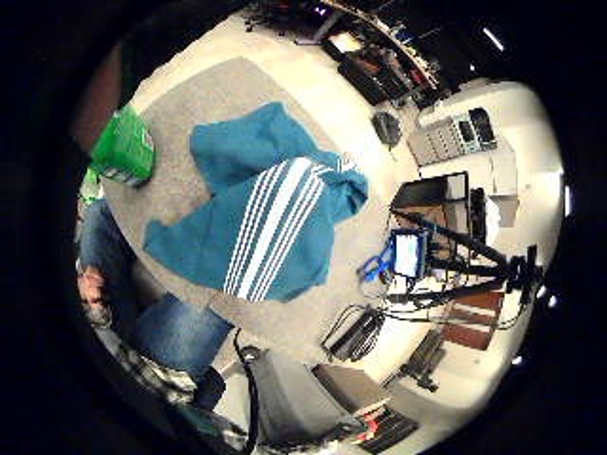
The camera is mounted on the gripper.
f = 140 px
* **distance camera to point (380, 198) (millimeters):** 366
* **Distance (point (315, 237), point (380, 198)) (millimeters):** 284
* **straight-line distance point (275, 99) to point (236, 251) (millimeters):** 306
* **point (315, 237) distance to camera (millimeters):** 170
